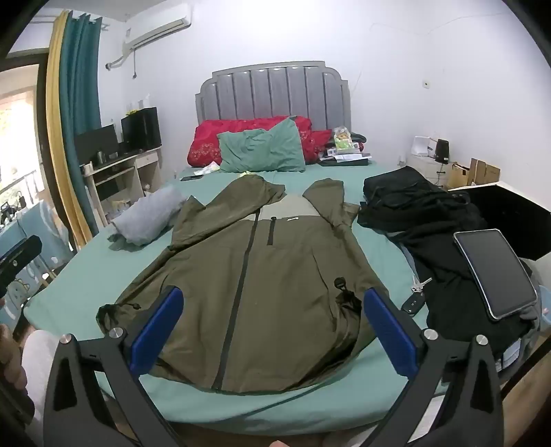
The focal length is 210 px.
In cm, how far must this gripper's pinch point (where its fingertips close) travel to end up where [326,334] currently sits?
25.7

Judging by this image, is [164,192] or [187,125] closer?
[164,192]

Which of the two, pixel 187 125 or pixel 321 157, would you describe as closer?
pixel 321 157

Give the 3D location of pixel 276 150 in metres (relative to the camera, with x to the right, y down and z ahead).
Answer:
(0.020, -0.495, 1.277)

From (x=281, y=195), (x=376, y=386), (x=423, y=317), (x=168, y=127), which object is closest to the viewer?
(x=376, y=386)

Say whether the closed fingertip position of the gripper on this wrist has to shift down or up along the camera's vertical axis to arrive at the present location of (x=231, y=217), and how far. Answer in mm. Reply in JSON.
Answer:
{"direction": "up", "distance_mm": 78}

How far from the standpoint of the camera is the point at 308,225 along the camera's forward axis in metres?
0.656

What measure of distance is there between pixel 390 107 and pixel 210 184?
6.283 ft

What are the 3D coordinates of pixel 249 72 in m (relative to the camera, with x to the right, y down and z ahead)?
(-0.229, -1.470, 1.586)

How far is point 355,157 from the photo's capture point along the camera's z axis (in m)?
1.324

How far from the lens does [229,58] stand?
5.031 feet

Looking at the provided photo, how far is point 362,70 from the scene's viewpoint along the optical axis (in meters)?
1.515

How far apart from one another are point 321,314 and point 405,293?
0.656 ft

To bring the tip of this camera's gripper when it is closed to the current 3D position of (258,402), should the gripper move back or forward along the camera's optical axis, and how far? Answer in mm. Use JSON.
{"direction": "forward", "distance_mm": 96}

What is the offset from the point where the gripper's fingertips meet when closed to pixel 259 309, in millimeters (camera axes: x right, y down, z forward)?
(-28, 123, 268)

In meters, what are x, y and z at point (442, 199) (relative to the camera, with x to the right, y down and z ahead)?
(0.466, -0.079, 0.445)

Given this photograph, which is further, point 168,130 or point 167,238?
point 168,130

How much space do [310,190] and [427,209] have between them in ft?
1.692

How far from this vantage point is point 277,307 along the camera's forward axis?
39.7 cm

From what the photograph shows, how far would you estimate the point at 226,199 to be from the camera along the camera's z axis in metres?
0.845

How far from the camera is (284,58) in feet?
4.974

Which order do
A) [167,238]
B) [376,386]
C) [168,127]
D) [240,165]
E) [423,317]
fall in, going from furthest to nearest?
[168,127]
[240,165]
[167,238]
[423,317]
[376,386]

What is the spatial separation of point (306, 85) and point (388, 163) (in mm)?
1184

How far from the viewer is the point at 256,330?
35.3 cm

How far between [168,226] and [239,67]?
67.72 inches

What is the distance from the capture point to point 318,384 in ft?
0.782

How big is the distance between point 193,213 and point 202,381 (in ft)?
2.032
